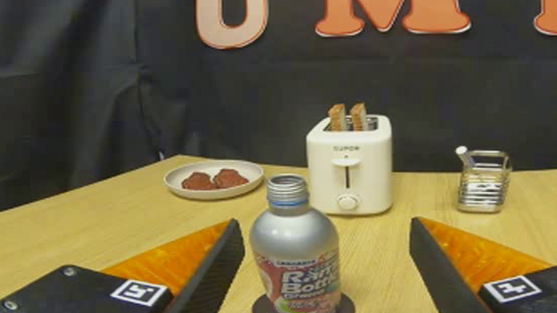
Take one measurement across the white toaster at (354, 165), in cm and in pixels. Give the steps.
Actual size ≈ 13.3 cm
Edges: (308, 165), (391, 165)
Size in pixels = 391 - 308 = 83 px
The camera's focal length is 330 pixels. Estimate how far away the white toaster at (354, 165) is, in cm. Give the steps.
Depth = focal length × actual size / size in pixels = 330 × 13.3 / 83 = 52.9 cm
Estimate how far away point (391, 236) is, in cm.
43.1
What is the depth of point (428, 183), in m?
0.604
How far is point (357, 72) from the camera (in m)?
0.810
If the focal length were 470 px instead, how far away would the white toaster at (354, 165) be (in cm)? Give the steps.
Depth = focal length × actual size / size in pixels = 470 × 13.3 / 83 = 75.3 cm
